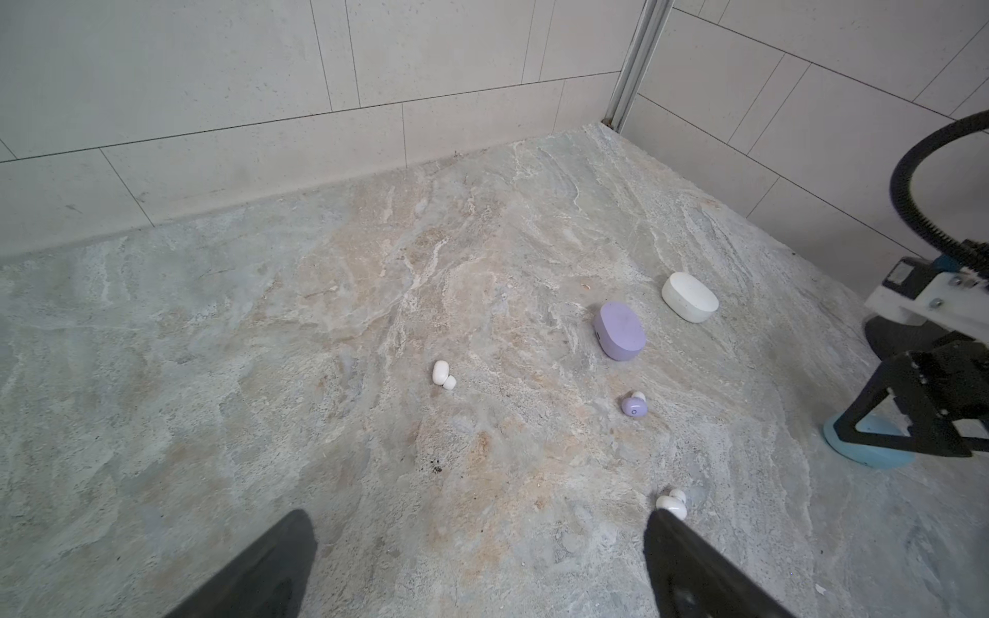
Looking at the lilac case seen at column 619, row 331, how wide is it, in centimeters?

approximately 5 cm

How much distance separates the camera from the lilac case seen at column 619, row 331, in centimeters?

approximately 35 cm

